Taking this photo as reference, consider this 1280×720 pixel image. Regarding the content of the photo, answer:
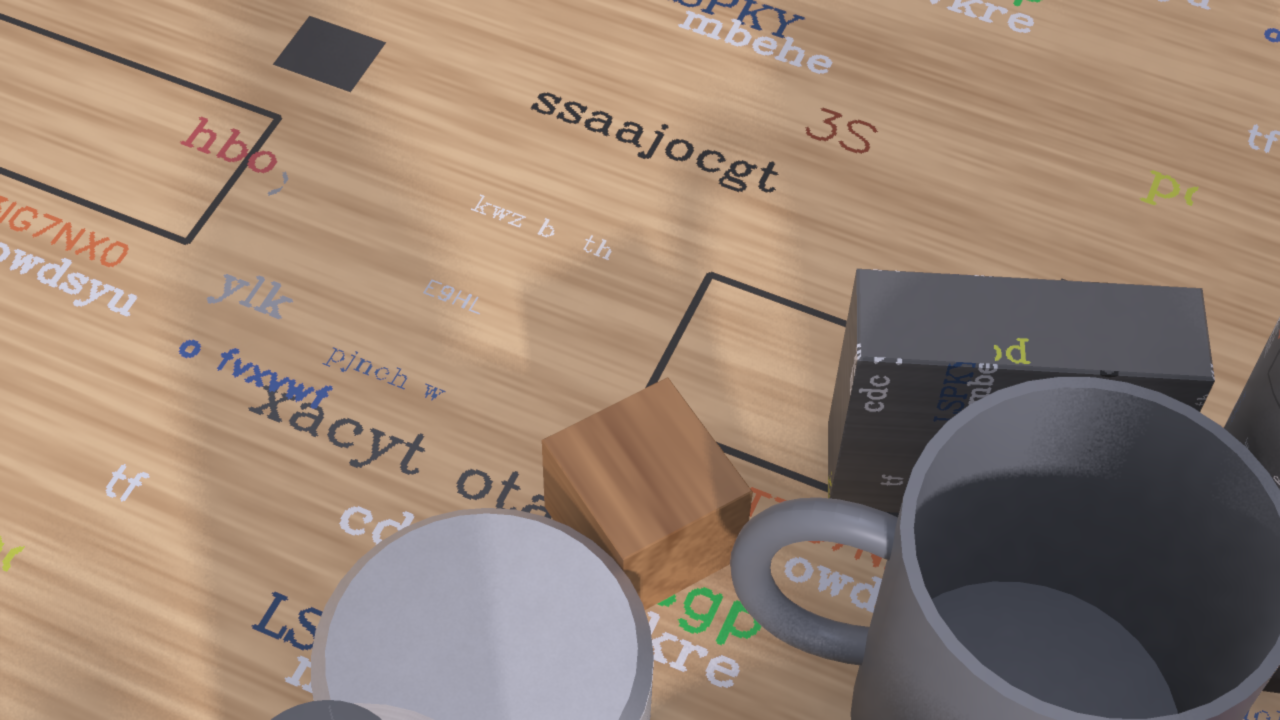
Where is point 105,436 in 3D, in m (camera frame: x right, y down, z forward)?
(-0.152, 0.022, 0.546)

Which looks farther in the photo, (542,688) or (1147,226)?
(1147,226)

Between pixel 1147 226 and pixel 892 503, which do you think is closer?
pixel 892 503

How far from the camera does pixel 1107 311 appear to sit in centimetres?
48.5

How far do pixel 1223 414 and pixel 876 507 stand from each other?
0.11m

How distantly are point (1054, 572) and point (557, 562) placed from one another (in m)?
0.14

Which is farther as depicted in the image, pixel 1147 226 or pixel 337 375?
pixel 1147 226

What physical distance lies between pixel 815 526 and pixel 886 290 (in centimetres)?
7.8

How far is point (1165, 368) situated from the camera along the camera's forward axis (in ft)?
1.56

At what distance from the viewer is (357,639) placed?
0.47 meters

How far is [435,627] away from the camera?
476 millimetres

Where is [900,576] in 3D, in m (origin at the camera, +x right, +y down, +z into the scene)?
(0.057, 0.048, 0.421)

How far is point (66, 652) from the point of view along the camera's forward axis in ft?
1.67

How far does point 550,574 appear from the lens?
1.590 ft

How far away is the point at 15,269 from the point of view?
0.58m

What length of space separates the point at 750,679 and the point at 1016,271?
161 millimetres

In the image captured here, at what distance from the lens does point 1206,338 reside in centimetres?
48.1
